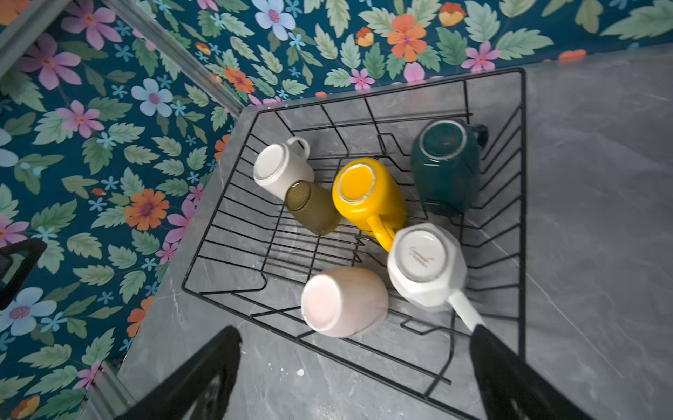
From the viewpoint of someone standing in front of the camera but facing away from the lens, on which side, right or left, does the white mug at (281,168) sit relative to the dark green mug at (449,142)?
Left
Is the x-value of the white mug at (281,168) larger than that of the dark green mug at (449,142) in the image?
No
